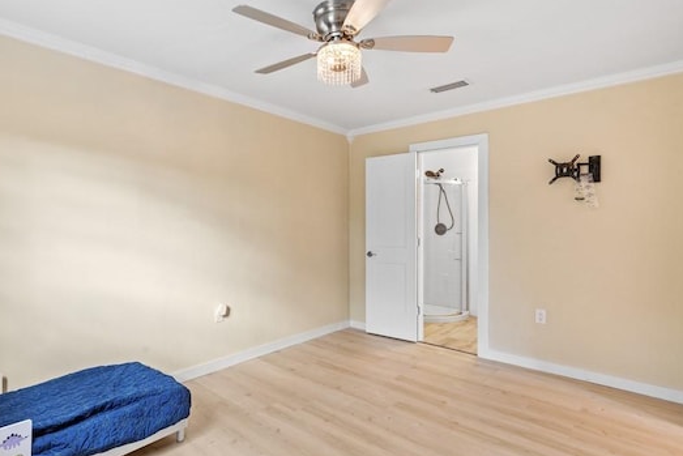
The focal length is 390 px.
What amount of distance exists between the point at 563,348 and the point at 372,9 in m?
3.02

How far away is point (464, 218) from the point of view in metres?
5.49

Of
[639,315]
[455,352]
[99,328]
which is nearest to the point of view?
[99,328]

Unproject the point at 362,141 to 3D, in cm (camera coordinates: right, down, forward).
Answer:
(22, -100, 456)

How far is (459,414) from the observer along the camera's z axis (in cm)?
259

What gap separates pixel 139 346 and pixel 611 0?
137 inches

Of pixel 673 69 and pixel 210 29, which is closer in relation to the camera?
pixel 210 29

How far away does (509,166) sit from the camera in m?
3.55

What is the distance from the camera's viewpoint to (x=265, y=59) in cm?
259

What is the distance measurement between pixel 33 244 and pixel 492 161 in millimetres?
3563

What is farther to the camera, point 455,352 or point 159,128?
point 455,352

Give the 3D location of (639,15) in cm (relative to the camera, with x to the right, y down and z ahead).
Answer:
(155, -112, 218)

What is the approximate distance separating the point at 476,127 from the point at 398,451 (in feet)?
9.19

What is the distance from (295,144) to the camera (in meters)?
3.94

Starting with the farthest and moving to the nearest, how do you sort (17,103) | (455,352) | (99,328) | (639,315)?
(455,352), (639,315), (99,328), (17,103)

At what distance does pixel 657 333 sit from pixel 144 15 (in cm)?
391

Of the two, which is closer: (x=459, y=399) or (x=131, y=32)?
(x=131, y=32)

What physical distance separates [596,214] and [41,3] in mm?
3864

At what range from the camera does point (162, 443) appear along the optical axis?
216 cm

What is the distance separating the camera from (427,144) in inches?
158

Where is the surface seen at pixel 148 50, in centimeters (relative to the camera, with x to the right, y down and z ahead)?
(-126, -115, 244)

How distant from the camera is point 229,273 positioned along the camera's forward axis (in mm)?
3290

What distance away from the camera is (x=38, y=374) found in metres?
2.23
